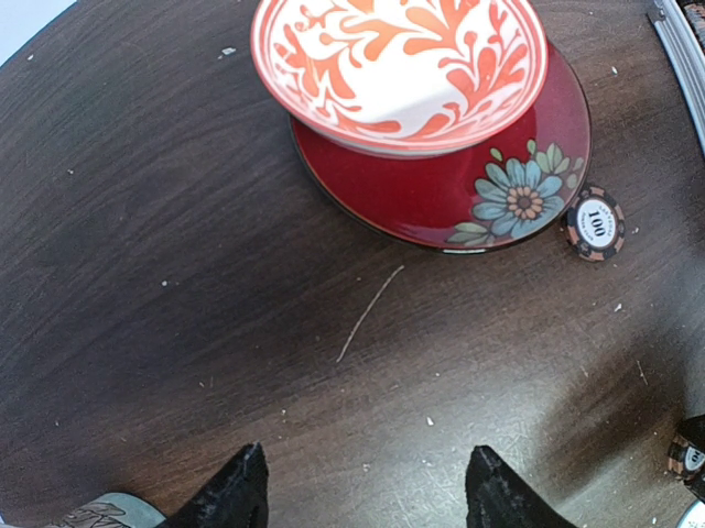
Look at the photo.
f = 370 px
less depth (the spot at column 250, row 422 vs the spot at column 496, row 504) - the spot at column 496, row 504
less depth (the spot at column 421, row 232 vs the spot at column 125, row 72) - the spot at column 421, row 232
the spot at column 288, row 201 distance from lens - 17.9 centimeters
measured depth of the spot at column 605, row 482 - 16.4 centimeters
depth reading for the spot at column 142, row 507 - 16.1 centimeters
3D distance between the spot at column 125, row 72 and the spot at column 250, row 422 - 23.6 centimeters
